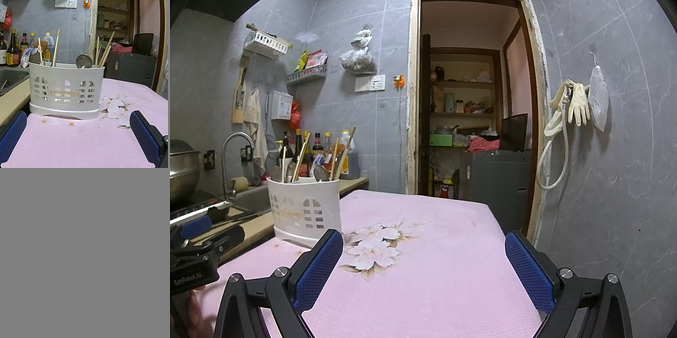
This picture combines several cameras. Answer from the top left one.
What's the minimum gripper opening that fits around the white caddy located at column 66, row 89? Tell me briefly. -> Somewhere near 17.7 centimeters.
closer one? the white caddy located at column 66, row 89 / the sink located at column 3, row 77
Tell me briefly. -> Closer: the white caddy
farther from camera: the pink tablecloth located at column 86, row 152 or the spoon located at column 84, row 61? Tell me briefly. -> The spoon, it's more distant.
